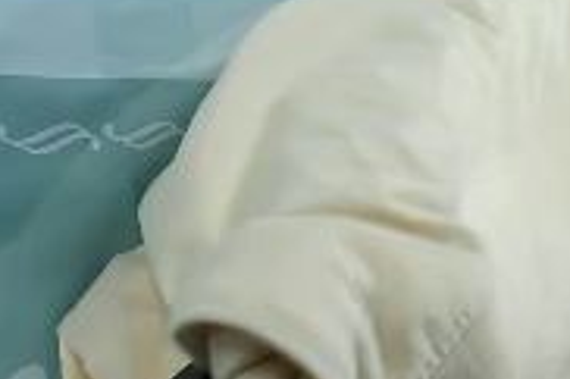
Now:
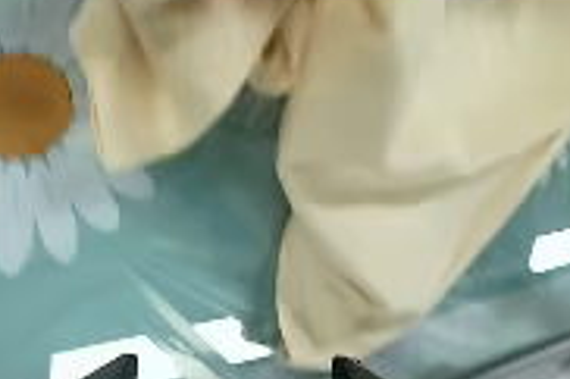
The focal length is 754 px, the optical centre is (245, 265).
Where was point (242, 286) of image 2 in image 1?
out of view
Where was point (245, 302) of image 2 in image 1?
out of view
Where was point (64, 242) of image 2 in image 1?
out of view
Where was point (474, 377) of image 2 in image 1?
out of view
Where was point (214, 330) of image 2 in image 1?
out of view
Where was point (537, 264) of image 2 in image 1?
out of view
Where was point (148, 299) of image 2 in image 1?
out of view
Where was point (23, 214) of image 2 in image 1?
out of view
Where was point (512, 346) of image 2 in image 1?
out of view
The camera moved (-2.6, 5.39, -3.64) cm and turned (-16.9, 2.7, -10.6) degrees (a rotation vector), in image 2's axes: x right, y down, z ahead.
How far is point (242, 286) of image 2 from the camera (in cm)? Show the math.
In image 1: out of view, so can't triangulate
Depth by eye ≈ 32.7 cm
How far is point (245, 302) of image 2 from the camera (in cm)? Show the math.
In image 1: out of view, so can't triangulate
Depth by eye ≈ 33.1 cm
